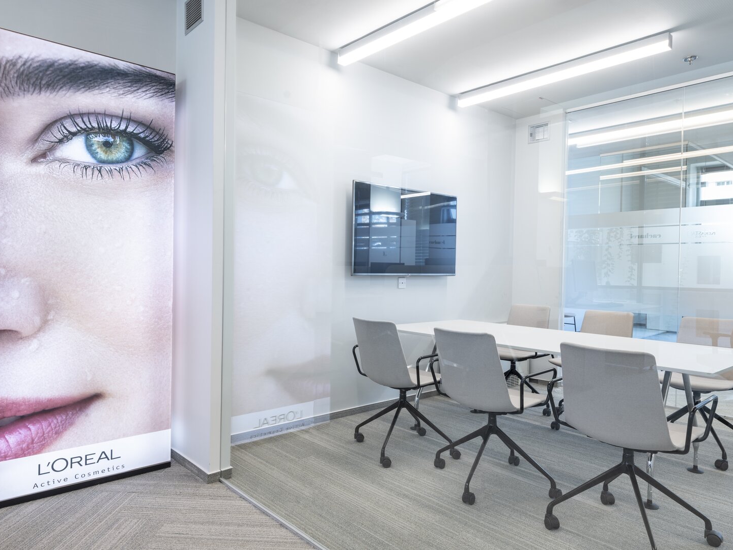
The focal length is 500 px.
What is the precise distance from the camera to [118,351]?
3050 mm

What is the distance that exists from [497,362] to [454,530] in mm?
875

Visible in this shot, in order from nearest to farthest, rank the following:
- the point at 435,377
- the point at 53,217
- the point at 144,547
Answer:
the point at 144,547
the point at 53,217
the point at 435,377

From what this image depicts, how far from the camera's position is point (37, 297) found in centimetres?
276

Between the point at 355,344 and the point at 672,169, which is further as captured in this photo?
the point at 355,344

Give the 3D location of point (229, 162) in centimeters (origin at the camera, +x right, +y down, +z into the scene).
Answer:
(-86, -71, 312)

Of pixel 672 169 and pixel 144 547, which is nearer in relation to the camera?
pixel 672 169

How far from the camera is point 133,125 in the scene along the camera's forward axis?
10.1 feet

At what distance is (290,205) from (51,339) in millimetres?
1627

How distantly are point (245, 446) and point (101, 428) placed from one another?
2.94 feet

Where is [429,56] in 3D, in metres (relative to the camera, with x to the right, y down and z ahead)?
(0.34, -1.21, 2.76)

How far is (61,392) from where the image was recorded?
284cm

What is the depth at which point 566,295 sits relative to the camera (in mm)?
2170

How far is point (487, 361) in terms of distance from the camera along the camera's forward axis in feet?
9.12

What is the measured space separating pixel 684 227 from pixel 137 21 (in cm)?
330

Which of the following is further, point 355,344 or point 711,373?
point 355,344

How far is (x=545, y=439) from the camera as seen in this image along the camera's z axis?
9.69 feet

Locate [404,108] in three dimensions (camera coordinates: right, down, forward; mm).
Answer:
(221, -975, 2921)

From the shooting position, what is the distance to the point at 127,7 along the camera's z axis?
312 centimetres

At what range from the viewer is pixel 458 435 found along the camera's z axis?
3.19m

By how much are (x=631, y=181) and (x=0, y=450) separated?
338 cm

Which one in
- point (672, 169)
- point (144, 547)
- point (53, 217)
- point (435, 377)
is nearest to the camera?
point (672, 169)

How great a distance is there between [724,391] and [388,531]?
163cm
